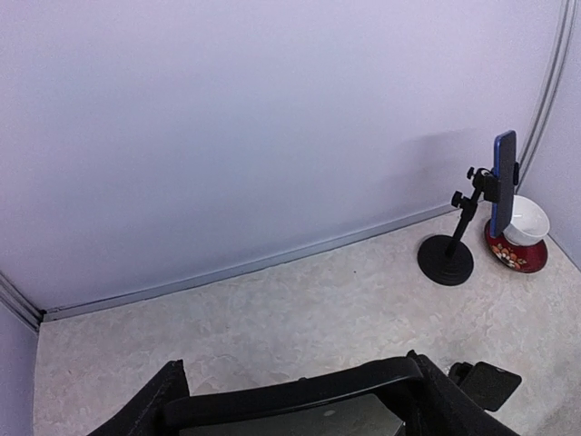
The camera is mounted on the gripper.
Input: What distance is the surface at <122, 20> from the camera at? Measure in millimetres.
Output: 268 mm
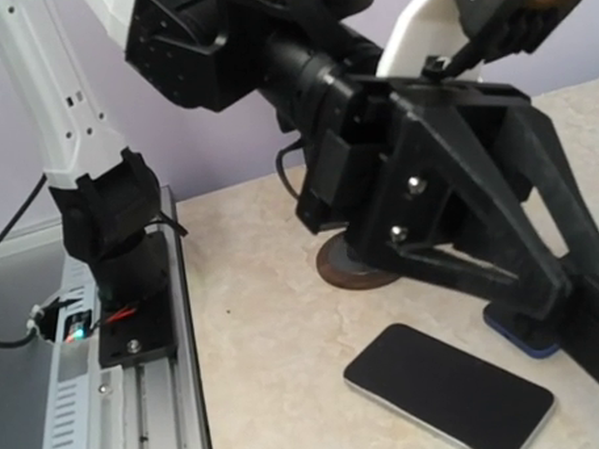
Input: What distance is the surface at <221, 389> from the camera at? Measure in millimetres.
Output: 520 mm
